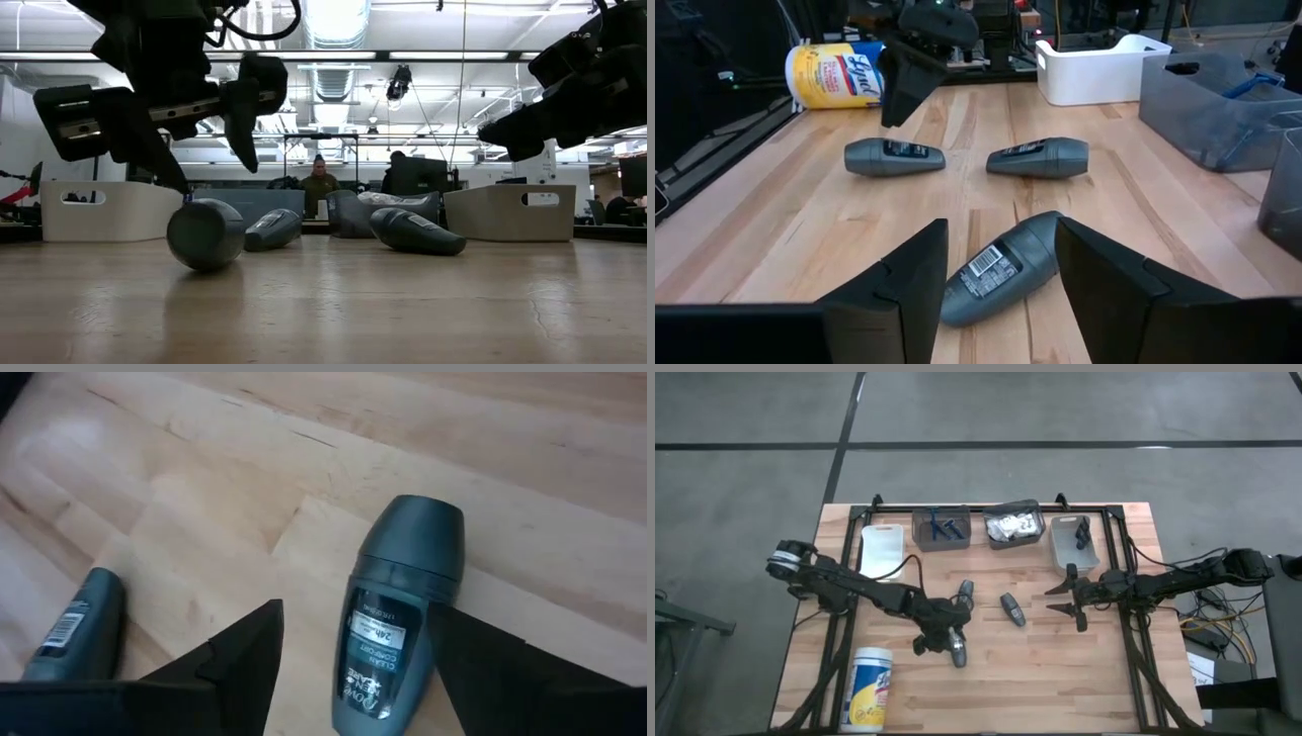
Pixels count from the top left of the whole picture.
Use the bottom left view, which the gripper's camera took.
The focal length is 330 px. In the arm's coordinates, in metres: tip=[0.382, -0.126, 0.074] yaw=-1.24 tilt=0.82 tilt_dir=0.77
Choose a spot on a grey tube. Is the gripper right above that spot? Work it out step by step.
Grey tube: pixel (396, 614)
Spot straight below the gripper: (374, 623)
Error right in the picture ≈ 0.009 m
Error up in the picture ≈ 0.002 m
Picture right, in the arm's axes = (cos(yaw), sin(yaw)) = (cos(-1.24), sin(-1.24)) = (0.325, -0.946)
Picture up, in the arm's axes = (-sin(yaw), cos(yaw)) = (0.946, 0.325)
Move = error right × picture right + error up × picture up = 0.009 × (0.325, -0.946) + 0.002 × (0.946, 0.325) = (0.005, -0.008) m
Goal = tip + move = (0.382, -0.126) + (0.005, -0.008) = (0.387, -0.134) m
Length of the move = √(0.005² + (-0.008)²) = 0.009 m
Lined up (within 0.02 m)? 0.009 < 0.02, so yes
